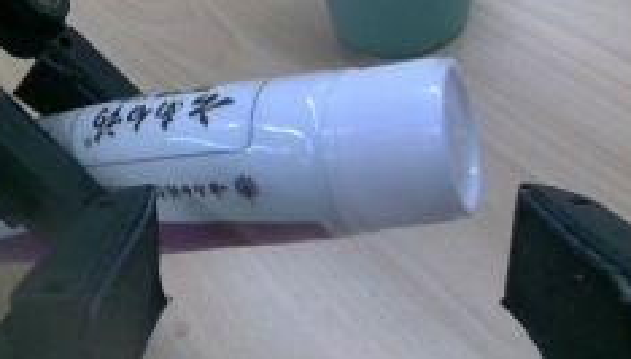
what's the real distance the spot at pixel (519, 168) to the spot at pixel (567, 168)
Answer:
~18 mm
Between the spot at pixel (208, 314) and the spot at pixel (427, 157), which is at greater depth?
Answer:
the spot at pixel (208, 314)
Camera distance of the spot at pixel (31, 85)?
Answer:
~132 mm
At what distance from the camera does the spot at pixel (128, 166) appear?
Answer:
~113 mm
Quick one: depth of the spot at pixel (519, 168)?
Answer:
~235 mm
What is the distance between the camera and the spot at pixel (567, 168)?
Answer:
~232 mm
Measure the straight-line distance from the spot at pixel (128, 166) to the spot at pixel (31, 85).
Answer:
~40 mm
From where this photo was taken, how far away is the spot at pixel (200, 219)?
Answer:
~110 mm
